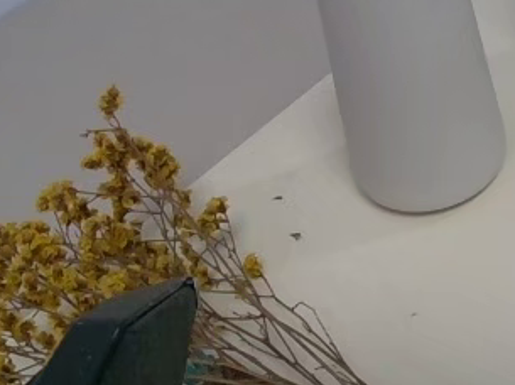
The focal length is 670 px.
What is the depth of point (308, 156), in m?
0.393
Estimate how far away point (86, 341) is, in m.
0.075
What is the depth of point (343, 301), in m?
0.318
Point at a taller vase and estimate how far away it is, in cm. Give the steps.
Position in the image: (422, 124)
Edge pixels: (332, 63), (476, 27)
Apparent size = √((476 - 332)² + (63 - 27)²) = 148 px
Actual size ≈ 6.6 cm
Depth = focal length · actual size / apparent size = 670 · 6.6 / 148 = 29.9 cm
